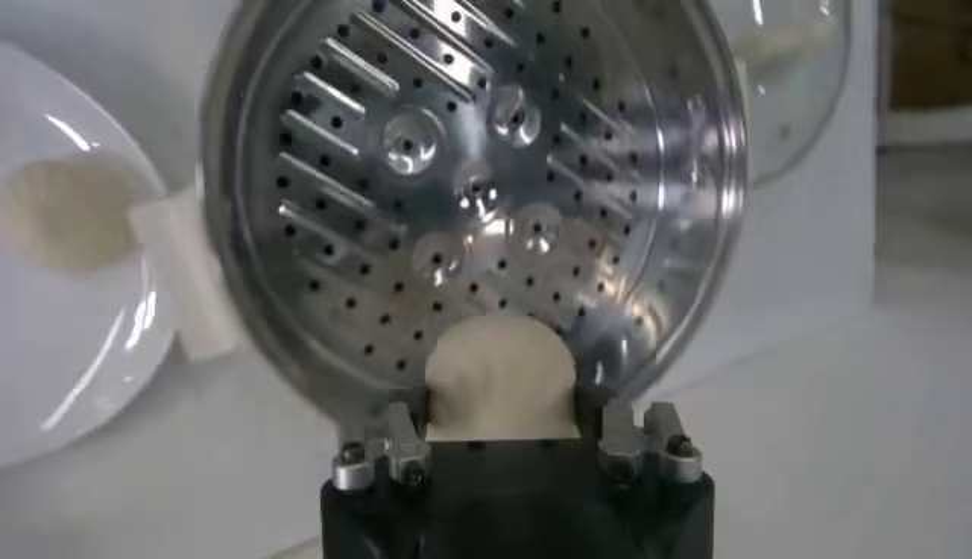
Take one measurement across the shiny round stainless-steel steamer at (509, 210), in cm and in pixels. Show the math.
Real size ≈ 29.8 cm
Edge pixels: (205, 210), (741, 210)
Size in pixels = 741 - 205 = 536 px
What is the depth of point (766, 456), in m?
0.633
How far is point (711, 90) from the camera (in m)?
0.301
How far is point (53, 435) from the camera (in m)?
0.395
